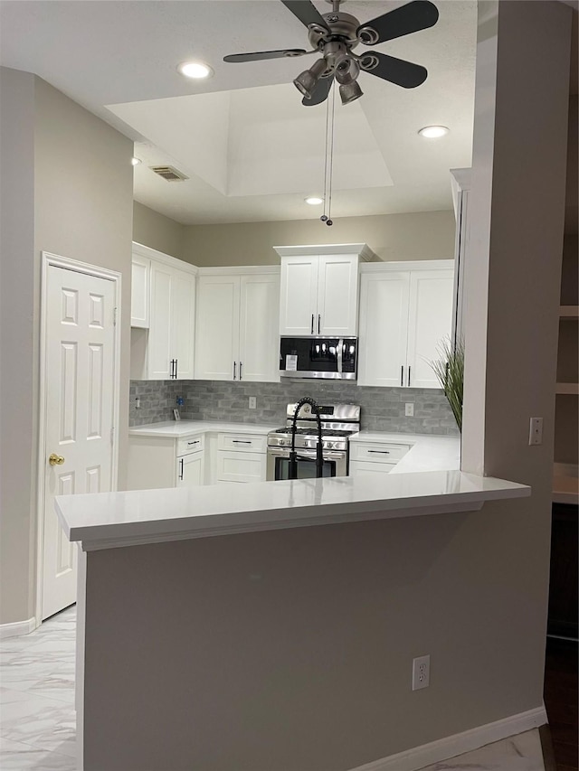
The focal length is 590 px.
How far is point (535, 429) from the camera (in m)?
2.36
